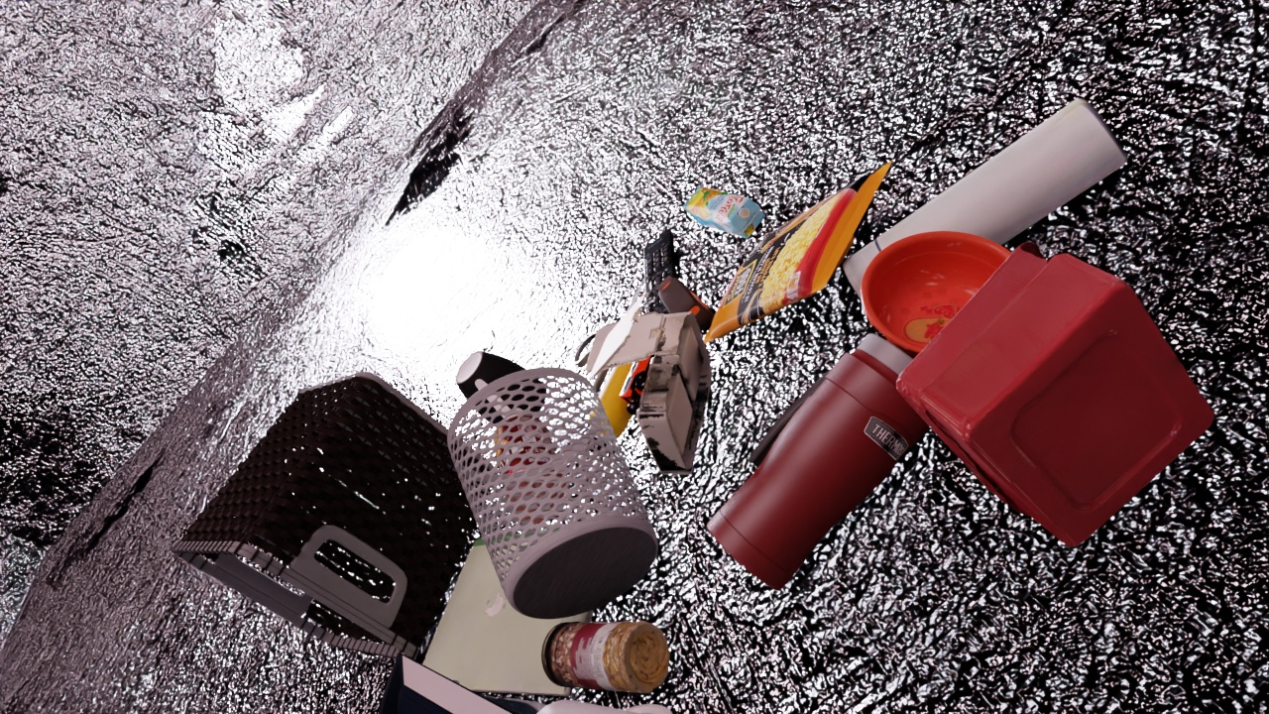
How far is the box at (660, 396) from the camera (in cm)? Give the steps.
Edge pixels: (662, 312), (663, 471)
Real size across the view ≈ 15.2 cm
Size in the image = √((663 - 662)² + (471 - 312)²) = 159 px
Focal length ≈ 910 px
Depth = focal length × real size / size in the image = 910 × 15.2 / 159 = 87.0 cm
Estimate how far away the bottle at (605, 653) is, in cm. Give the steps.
Edge pixels: (542, 657), (669, 657)
Real size across the view ≈ 10.8 cm
Size in the image = 669 - 542 = 127 px
Depth = focal length × real size / size in the image = 910 × 10.8 / 127 = 77.4 cm
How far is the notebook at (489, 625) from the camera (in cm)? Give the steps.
Edge pixels: (433, 632), (570, 692)
Real size across the view ≈ 15.5 cm
Size in the image = √((570 - 433)² + (692 - 632)²) = 150 px
Depth = focal length × real size / size in the image = 910 × 15.5 / 150 = 94.0 cm
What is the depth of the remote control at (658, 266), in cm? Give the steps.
Edge pixels: (663, 231), (664, 313)
Real size across the view ≈ 10.2 cm
Size in the image = √((664 - 663)² + (313 - 231)²) = 82 px
Depth = focal length × real size / size in the image = 910 × 10.2 / 82 = 113.2 cm
